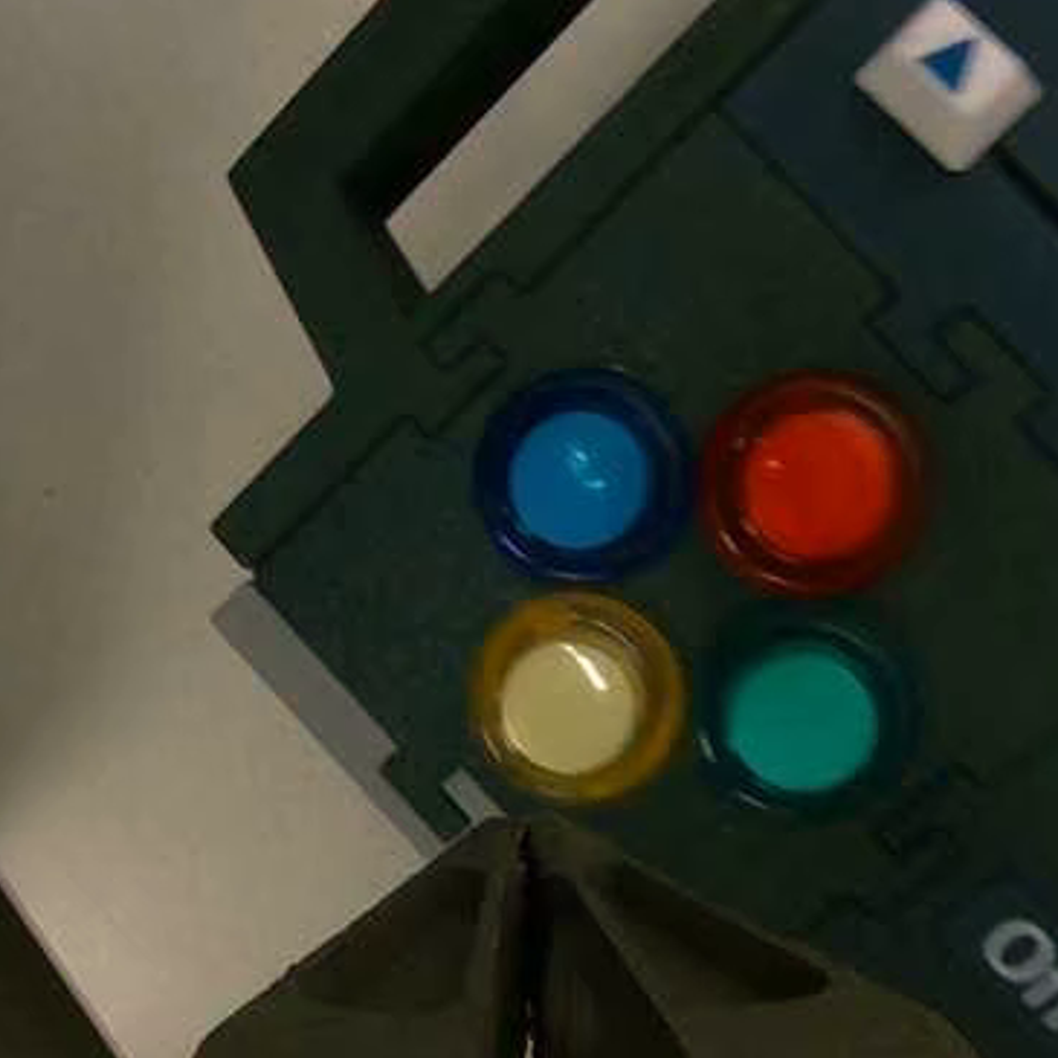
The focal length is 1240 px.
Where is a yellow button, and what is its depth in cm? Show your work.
Position in the image: (575, 694)
Opposite edges: (471, 698), (685, 698)
Span in pixels = 685 - 471 = 214 px
True span ≈ 3.3 cm
Depth = focal length * true span / span in pixels = 1240 * 3.3 / 214 = 19.1 cm
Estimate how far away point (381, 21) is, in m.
0.184
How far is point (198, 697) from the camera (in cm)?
29.2
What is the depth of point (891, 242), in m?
0.173
